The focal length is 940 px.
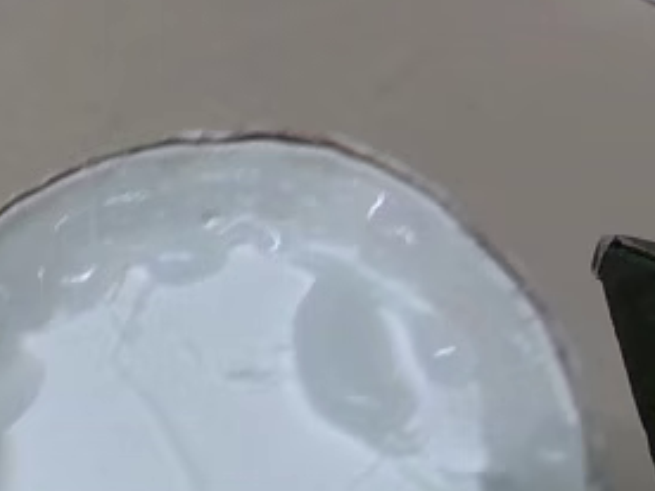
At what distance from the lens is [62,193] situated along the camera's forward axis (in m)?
0.07

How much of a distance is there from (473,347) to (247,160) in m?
0.02

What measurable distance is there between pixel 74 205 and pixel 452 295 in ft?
0.10

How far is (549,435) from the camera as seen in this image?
68 mm

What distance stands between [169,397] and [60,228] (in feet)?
0.05

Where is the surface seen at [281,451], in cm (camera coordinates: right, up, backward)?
(-0.3, -1.5, -6.8)

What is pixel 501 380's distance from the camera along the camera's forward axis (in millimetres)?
71

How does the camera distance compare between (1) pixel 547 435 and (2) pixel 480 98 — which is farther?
(2) pixel 480 98

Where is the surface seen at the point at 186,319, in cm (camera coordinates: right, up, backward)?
(-1.1, -0.6, -7.2)

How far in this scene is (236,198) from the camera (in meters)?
0.07

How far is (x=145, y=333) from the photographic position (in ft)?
0.23

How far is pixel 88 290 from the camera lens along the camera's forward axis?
72mm

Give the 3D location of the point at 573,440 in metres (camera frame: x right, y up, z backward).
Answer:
(0.017, -0.013, -0.068)

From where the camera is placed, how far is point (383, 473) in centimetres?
6.8

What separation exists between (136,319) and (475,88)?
0.522ft

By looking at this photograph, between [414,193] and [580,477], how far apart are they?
0.02m

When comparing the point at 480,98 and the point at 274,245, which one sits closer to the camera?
the point at 274,245

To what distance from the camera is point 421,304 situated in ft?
0.24

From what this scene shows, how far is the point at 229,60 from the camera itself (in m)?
0.22

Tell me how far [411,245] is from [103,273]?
24mm

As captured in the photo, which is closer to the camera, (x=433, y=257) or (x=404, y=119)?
(x=433, y=257)
